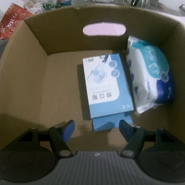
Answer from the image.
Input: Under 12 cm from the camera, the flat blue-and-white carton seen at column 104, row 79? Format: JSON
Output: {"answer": false}
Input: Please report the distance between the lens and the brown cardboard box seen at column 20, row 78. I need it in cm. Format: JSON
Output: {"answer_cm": 14.1}
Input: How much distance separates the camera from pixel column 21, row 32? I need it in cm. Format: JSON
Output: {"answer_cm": 12.5}
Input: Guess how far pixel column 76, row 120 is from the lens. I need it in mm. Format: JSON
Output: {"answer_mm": 189}
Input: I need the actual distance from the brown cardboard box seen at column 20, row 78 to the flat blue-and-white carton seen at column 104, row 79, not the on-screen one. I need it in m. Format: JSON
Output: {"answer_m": 0.140}
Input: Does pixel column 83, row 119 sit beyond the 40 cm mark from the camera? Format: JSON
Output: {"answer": false}
